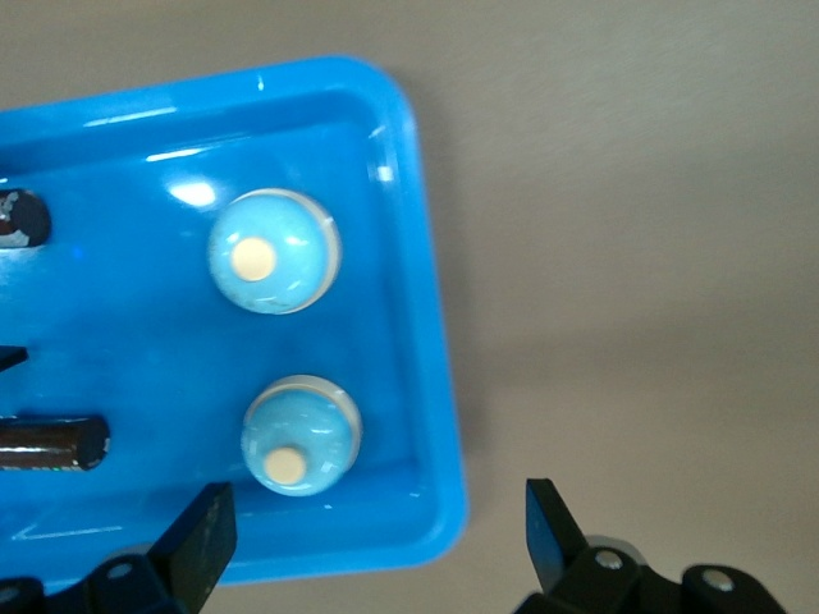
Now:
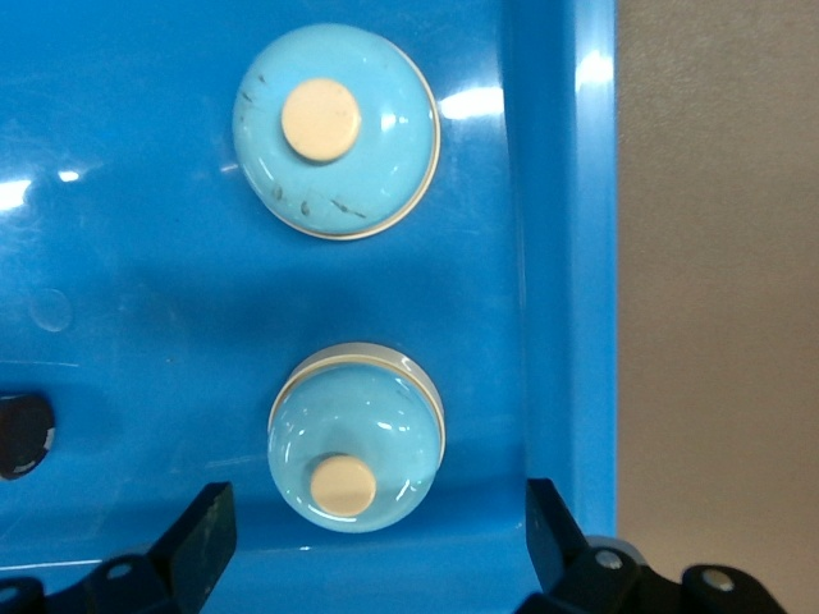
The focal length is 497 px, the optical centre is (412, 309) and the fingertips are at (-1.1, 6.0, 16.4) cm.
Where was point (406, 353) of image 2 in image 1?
[330, 379]
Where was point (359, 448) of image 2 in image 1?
[297, 443]
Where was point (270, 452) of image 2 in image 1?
[243, 447]
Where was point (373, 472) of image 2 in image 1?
[306, 457]
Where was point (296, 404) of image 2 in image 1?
[258, 416]
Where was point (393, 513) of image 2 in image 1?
[324, 483]
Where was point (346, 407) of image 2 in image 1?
[288, 417]
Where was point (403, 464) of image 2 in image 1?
[326, 452]
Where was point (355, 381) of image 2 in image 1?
[294, 401]
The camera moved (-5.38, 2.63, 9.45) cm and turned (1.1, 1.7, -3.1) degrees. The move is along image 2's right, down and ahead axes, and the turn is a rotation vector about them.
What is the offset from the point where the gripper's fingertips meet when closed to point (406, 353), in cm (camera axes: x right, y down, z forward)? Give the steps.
Match in image 1: (330, 379)
Lens distortion: small
Corrected for the turn = (330, 379) rotated by (-1.1, -1.7, 3.1) degrees = (311, 384)
Shift in x = 311 - 406 = -95 px
Pixels from centre = 311 - 412 = -101 px
Depth = (focal length · move right - pixels from centre · move ahead) / shift = (497 · (-5.38) - (-101) · 9.45) / (-95) = (-2673.86 - (-954.45)) / (-95) = -1719.41 / (-95) = 18.1 cm
Right of the camera = (x - centre x) · depth / focal length = (406 - 412) · 18.1 / 497 = -0.2 cm
Down from the camera = (y - centre y) · depth / focal length = (353 - 309) · 18.1 / 497 = 1.6 cm
From the fingertips = (right, down, depth) - fingertips = (-0.2, 1.6, 18.1) - (-1.1, 6.0, 16.4) = (0.9, -4.4, 1.7) cm
Between the fingers? no
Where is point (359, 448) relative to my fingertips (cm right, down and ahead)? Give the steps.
Match in image 1: (297, 443)
Lens distortion: small
Corrected for the turn = (297, 443) rotated by (-1.1, -1.7, 3.1) degrees = (273, 447)
Shift in x = 273 - 359 = -86 px
Pixels from centre = 273 - 412 = -139 px
Depth = (focal length · move right - pixels from centre · move ahead) / shift = (497 · (-5.38) - (-139) · 9.45) / (-86) = (-2673.86 - (-1313.55)) / (-86) = -1360.31 / (-86) = 15.8 cm
Right of the camera = (x - centre x) · depth / focal length = (359 - 412) · 15.8 / 497 = -1.7 cm
Down from the camera = (y - centre y) · depth / focal length = (448 - 309) · 15.8 / 497 = 4.4 cm
From the fingertips = (right, down, depth) - fingertips = (-1.7, 4.4, 15.8) - (-1.1, 6.0, 16.4) = (-0.6, -1.6, -0.6) cm
Between the fingers? maybe
